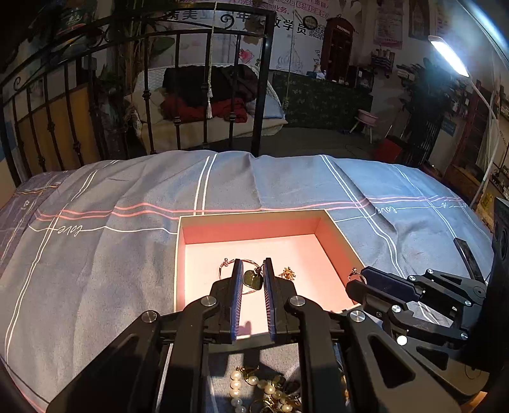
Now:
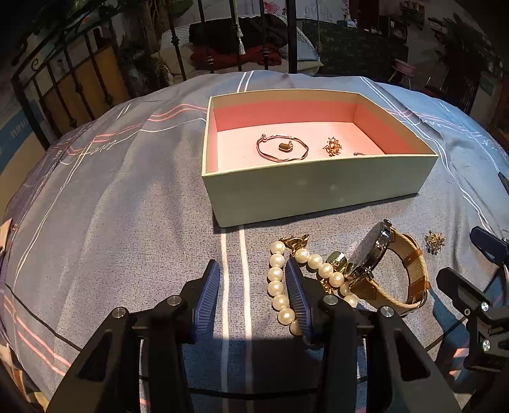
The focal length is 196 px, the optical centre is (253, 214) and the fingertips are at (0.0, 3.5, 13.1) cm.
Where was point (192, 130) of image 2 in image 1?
[156, 242]
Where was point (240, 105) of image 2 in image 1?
[207, 225]
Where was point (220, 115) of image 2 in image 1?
[188, 232]
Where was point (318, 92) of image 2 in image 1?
[281, 214]
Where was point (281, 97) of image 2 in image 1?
[245, 218]
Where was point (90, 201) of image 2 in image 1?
[68, 303]
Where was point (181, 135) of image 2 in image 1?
[146, 251]
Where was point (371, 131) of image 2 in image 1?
[328, 248]
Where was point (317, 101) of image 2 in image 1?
[280, 220]
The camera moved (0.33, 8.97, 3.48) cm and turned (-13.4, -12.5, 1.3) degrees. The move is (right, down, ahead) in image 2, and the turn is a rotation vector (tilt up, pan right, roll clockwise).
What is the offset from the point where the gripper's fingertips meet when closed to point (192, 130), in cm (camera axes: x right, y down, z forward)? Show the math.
Same point in image 1: (156, 242)
Lens distortion: too large to triangulate
Depth ≈ 22.2 cm
Right of the camera ≈ -7.7 cm
Down from the camera ≈ -10.6 cm
From the fingertips = (right, down, depth) − fingertips = (-7.7, -10.6, 22.2) − (0.0, 3.5, 13.1) = (-7.7, -14.1, 9.1) cm
Would the fingertips close on that exact spot? no
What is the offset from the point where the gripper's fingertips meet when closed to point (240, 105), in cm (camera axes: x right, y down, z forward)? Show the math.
Same point in image 1: (207, 225)
Lens distortion: too large to triangulate
Depth ≈ 20.6 cm
Right of the camera ≈ -1.6 cm
Down from the camera ≈ -12.8 cm
From the fingertips = (right, down, depth) − fingertips = (-1.6, -12.8, 20.6) − (0.0, 3.5, 13.1) = (-1.6, -16.3, 7.5) cm
Would the fingertips close on that exact spot? no
